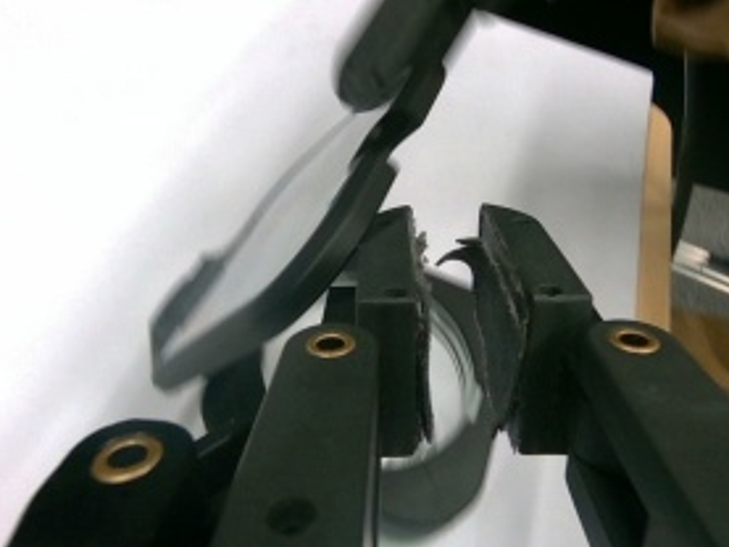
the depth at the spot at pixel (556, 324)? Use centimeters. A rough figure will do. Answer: Somewhere near 8 centimeters.
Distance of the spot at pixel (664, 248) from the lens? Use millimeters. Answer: Maybe 321 millimeters.
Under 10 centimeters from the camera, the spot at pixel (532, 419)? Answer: Yep.
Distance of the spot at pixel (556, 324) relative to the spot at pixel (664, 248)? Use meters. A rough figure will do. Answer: Approximately 0.28 meters.
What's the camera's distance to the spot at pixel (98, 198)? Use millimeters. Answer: Close to 277 millimeters.
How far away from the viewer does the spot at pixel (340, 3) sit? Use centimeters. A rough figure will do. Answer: Looks like 43 centimeters.
